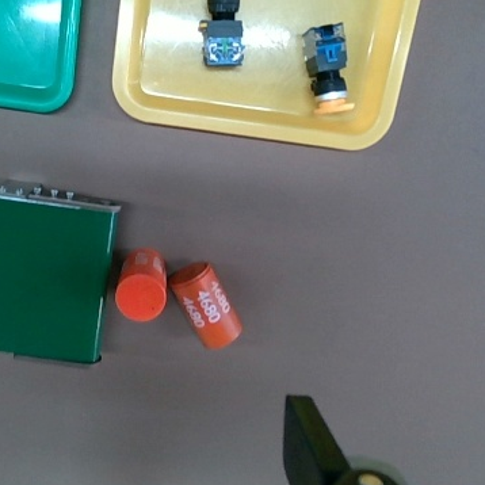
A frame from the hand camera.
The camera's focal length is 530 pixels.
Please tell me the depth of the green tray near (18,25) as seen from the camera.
roughly 49 cm
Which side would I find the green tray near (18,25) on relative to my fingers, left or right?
left
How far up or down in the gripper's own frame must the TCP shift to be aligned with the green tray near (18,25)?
20 cm up
